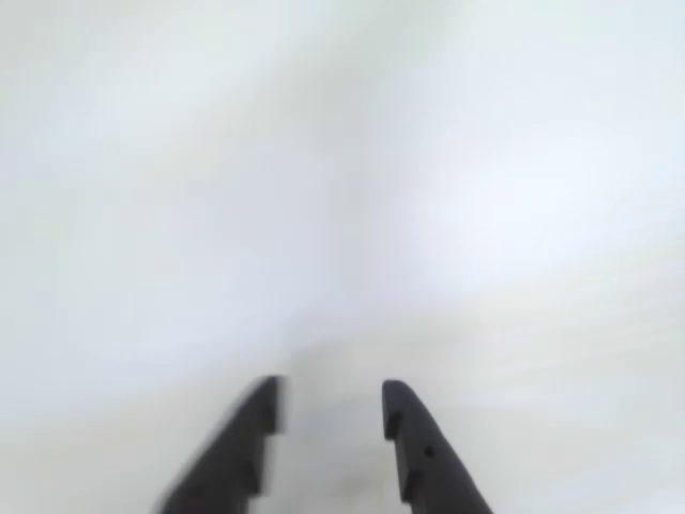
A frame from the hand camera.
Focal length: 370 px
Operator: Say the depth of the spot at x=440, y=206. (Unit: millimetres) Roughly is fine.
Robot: 158 mm
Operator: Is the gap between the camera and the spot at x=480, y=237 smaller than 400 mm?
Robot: Yes
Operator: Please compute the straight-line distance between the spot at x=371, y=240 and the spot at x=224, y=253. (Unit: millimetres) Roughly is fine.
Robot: 68 mm
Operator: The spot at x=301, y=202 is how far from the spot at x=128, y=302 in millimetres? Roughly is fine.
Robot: 94 mm
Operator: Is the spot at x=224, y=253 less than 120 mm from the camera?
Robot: No
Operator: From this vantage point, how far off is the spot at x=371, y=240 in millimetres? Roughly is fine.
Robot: 162 mm
